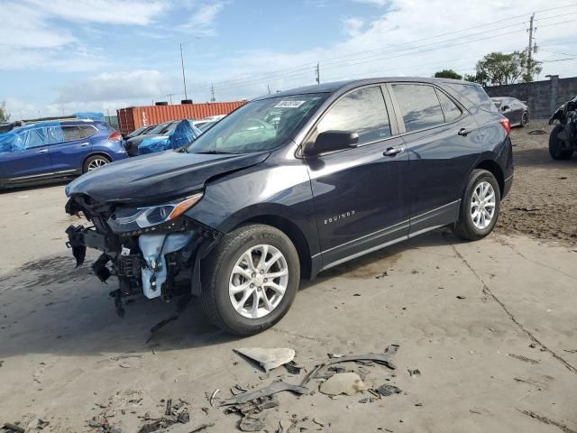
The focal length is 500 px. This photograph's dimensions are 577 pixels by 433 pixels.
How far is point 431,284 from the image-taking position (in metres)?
4.45

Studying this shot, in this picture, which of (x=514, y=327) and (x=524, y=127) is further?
(x=524, y=127)

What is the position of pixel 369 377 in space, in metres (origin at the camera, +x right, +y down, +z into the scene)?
(0.49, 0.98, 3.03)

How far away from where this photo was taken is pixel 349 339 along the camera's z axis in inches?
139

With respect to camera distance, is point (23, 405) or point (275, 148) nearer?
point (23, 405)

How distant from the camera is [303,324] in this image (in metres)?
3.83

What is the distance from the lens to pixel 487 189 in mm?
5480

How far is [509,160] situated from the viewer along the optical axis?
226 inches

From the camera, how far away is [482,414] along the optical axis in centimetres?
262

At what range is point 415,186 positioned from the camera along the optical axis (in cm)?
462

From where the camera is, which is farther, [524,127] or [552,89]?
[552,89]

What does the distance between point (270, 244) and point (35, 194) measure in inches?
406

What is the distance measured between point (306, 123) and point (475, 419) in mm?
2439

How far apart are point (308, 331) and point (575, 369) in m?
1.72

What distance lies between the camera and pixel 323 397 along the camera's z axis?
9.39 feet

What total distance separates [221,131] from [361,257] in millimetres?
1964

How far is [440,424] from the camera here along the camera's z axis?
2.56 metres

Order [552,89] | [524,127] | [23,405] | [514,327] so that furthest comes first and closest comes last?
[552,89] > [524,127] > [514,327] > [23,405]

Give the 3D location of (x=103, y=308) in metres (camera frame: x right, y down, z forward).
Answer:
(-1.64, 0.82, 4.41)

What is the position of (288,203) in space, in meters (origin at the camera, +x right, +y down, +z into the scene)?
(0.00, -0.10, 3.71)

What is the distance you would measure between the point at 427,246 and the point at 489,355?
241 cm

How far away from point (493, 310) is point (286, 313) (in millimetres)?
1596

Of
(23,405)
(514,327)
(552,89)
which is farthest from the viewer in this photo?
(552,89)
